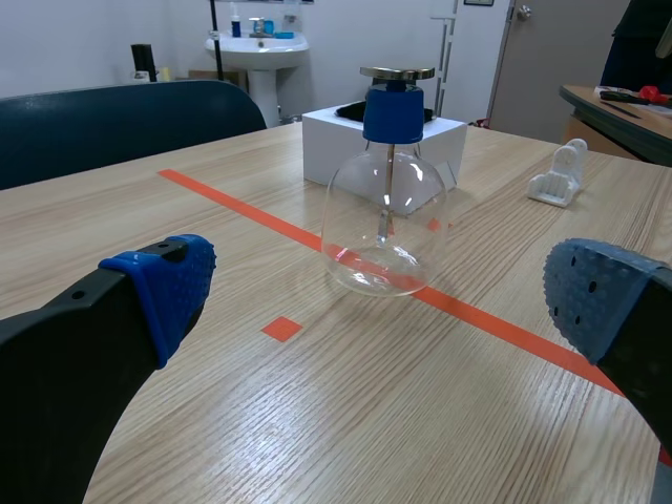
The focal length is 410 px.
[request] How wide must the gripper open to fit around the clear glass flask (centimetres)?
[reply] Approx. 8.5 cm
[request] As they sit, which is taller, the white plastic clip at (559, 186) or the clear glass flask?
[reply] The clear glass flask
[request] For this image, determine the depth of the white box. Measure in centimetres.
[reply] Approx. 46.0 cm
